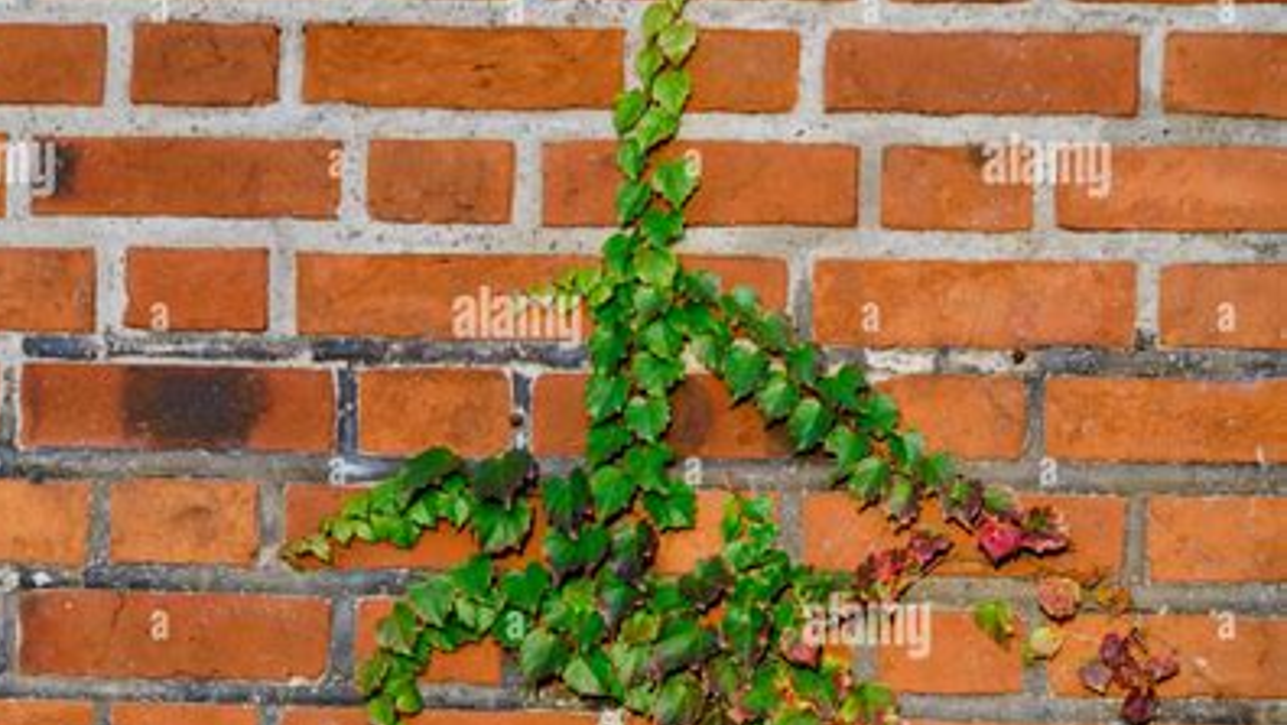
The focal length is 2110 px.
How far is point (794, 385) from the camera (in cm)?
153.5
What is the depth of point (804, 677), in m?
1.548
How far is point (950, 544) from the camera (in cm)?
154.8
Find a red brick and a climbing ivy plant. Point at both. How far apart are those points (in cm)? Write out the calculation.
Red brick: at (973, 303), depth ~ 154.1 cm
Climbing ivy plant: at (638, 495), depth ~ 155.1 cm
Difference in the image plane ~ 28.2 cm
Depth difference = 155.1 - 154.1 = 1.0 cm
Straight-line distance = sqrt(difference in the image plane**2 + depth difference**2) = sqrt(28.2**2 + 1.0**2) = 28.2 cm
